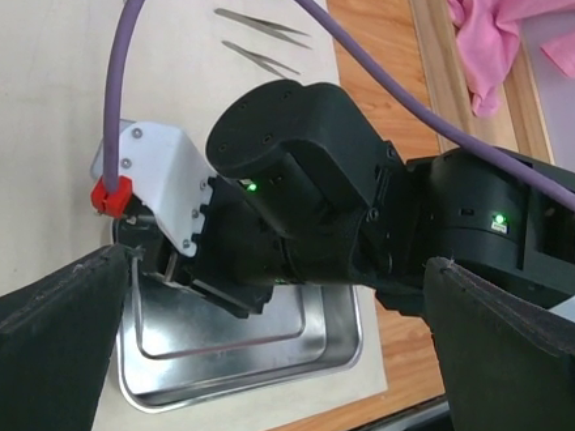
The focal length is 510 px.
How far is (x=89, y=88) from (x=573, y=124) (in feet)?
2.424

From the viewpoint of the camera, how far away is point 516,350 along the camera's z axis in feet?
0.306

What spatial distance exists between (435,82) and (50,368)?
724mm

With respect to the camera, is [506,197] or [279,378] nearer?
[506,197]

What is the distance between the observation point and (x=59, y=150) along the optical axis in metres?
0.392

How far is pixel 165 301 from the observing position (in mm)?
422

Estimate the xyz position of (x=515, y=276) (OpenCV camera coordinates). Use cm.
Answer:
(9.6, 2.6, 21.8)

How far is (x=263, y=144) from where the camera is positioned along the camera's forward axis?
0.730 ft

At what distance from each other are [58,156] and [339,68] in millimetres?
362

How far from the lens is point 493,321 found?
0.336 ft

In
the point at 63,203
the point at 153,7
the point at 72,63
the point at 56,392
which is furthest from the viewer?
the point at 153,7

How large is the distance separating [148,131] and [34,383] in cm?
20.8

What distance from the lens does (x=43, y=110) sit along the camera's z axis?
0.391m

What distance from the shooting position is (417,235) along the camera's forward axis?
24.7cm

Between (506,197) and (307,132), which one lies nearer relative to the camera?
(307,132)

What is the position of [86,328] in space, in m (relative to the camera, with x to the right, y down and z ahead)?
(-0.047, 0.027, 0.119)

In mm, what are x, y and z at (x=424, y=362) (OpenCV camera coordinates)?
(161, 173, 609)

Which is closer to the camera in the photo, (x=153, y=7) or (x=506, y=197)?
(x=506, y=197)

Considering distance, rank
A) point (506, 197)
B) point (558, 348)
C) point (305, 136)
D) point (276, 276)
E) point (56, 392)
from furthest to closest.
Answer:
point (276, 276)
point (506, 197)
point (305, 136)
point (56, 392)
point (558, 348)

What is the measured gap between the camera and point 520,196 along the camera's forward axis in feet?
0.775

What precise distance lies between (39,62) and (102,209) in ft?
0.650

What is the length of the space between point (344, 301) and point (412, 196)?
26.4 cm

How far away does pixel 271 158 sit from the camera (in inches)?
8.60
